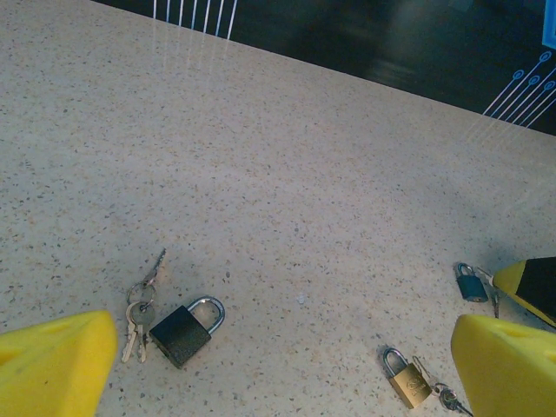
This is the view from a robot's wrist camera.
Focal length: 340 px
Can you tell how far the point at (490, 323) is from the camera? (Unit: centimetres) From where the picture was taken, the point at (490, 323) is about 8.2 cm away.
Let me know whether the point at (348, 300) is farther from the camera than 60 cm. no
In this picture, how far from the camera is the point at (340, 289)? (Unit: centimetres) Relative to the camera, the point at (340, 289) sits at a depth of 30.1 cm.
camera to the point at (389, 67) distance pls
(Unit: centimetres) From where the picture was taken, the point at (389, 67) is about 57.5 cm away.
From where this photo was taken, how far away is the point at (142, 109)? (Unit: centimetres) The point at (142, 109) has a depth from the camera of 36.8 cm.
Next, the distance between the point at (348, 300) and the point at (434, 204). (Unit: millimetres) The point at (348, 300) and the point at (434, 204) sit about 203 mm from each other.
